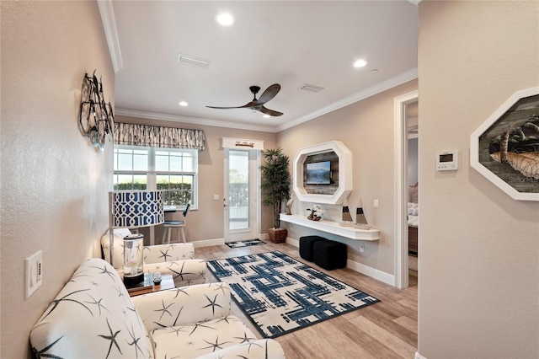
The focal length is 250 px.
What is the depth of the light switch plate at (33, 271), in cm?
77.4
